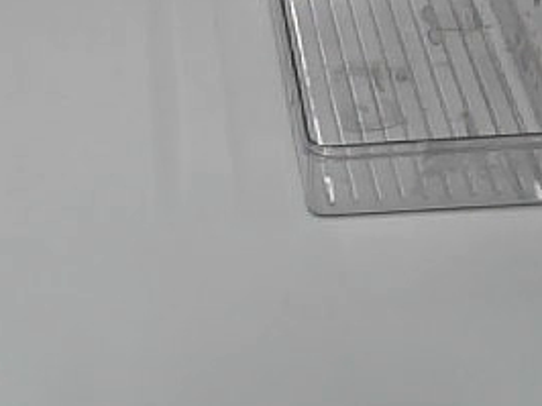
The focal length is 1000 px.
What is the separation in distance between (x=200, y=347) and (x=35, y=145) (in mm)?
147

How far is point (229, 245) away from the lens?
18.21 inches

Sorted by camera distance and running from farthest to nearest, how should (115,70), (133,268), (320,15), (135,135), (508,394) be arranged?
(320,15) → (115,70) → (135,135) → (133,268) → (508,394)

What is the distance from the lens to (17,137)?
0.502m

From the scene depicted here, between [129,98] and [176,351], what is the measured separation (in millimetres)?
162

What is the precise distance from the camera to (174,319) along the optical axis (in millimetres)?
432

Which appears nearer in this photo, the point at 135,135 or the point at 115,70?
the point at 135,135

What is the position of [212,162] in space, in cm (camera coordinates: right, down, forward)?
(-2.9, -2.0, 49.8)

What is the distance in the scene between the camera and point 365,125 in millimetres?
521

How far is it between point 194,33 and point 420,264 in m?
0.192

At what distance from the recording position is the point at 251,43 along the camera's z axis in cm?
56.0

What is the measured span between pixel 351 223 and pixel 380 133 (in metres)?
0.062

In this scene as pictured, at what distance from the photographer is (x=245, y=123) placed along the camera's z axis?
1.699 ft

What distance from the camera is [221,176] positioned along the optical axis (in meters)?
0.492

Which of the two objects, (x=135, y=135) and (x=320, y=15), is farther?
(x=320, y=15)

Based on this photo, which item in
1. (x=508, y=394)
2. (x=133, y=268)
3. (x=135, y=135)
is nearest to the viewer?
(x=508, y=394)

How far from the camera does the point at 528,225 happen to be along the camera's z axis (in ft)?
1.581

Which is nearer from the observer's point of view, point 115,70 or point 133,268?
point 133,268

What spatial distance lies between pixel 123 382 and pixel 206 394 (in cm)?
3.5

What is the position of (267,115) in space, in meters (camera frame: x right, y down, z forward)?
(-0.002, -0.045, 0.522)

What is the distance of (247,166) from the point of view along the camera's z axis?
19.57 inches

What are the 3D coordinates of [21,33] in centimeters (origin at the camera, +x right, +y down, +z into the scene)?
(-14.0, -9.6, 55.8)

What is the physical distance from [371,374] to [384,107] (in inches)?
6.40
